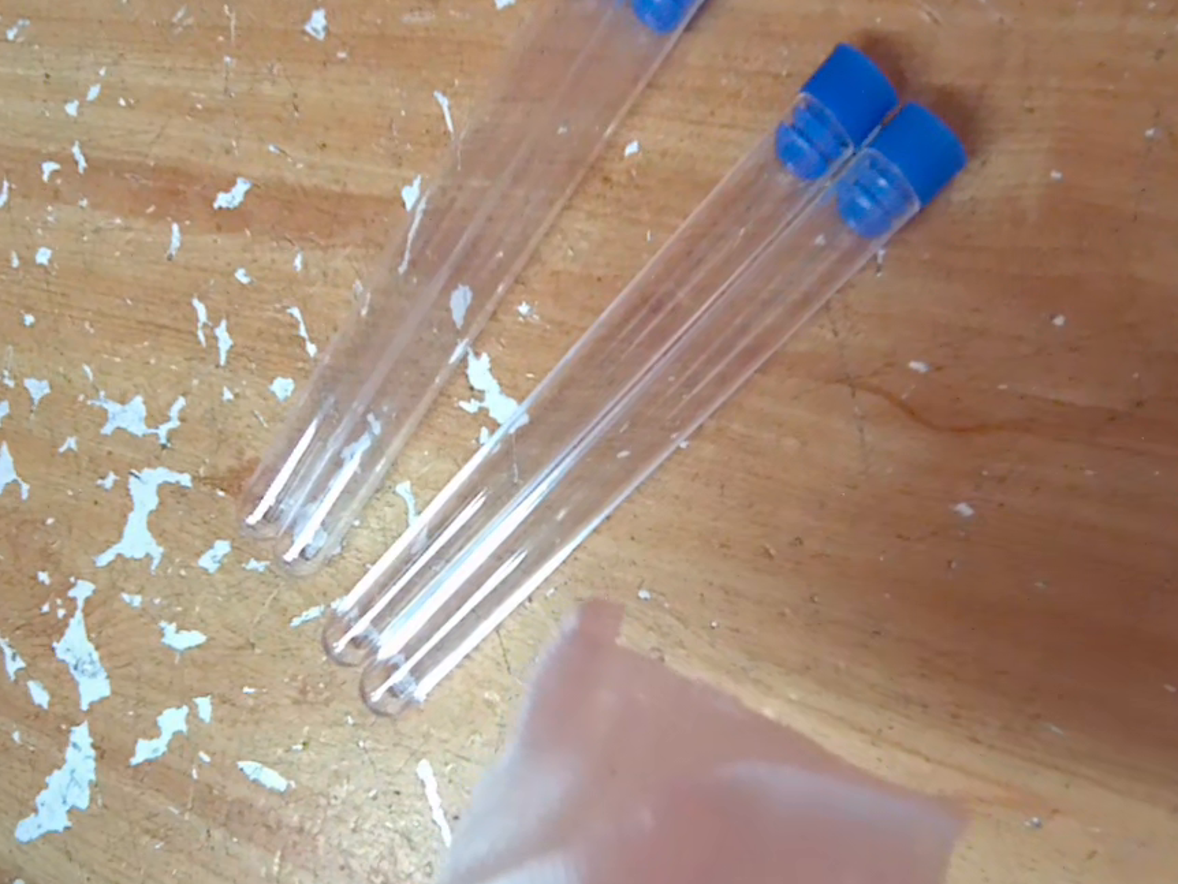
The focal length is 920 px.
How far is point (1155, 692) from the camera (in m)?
0.17
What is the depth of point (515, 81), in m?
0.21
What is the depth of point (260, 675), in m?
0.23
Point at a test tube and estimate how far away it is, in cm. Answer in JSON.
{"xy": [582, 59], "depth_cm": 20.6}
